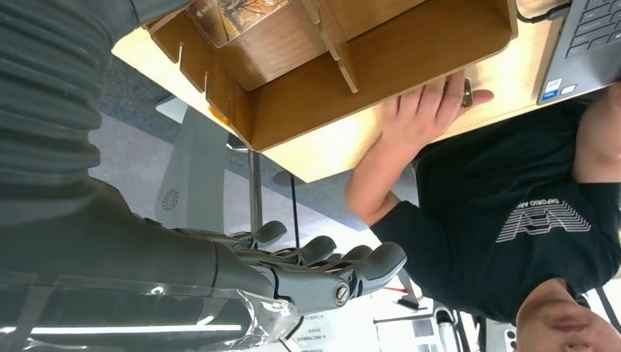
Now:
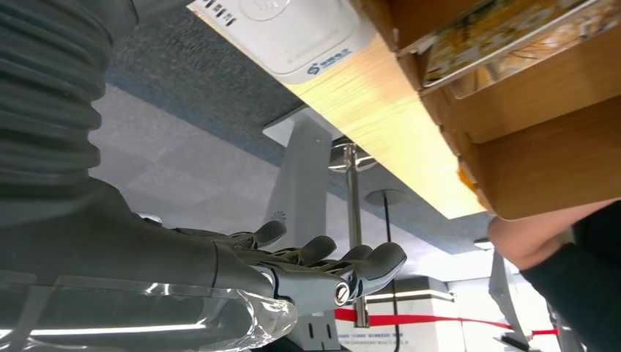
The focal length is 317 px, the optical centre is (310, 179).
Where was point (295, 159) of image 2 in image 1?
[189, 137]
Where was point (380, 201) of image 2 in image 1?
[287, 182]
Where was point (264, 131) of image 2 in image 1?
[158, 108]
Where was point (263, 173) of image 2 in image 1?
[162, 153]
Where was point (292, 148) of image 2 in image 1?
[186, 127]
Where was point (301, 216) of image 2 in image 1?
[195, 194]
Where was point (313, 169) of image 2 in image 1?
[209, 147]
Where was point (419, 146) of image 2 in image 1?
hidden
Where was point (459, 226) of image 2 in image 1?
hidden
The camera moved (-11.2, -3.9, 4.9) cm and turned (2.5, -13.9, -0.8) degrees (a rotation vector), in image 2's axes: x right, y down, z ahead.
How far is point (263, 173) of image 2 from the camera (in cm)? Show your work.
In image 1: (162, 153)
Lens distortion: small
Without the rotation = (162, 153) rotated by (-2.5, 13.9, 0.8) degrees = (248, 167)
Shift in x = 248 - 263 = -15 px
Pixels from centre = 248 - 310 = -62 px
Depth = (focal length · move right - pixels from centre · move ahead) / shift = (317 · (-11.2) - (-62) · 4.9) / (-15) = (-3550.4 - (-303.8)) / (-15) = -3246.6 / (-15) = 216.4 cm
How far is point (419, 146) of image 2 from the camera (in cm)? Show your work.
In image 1: hidden, so can't triangulate
Estimated depth ≈ 38.4 cm
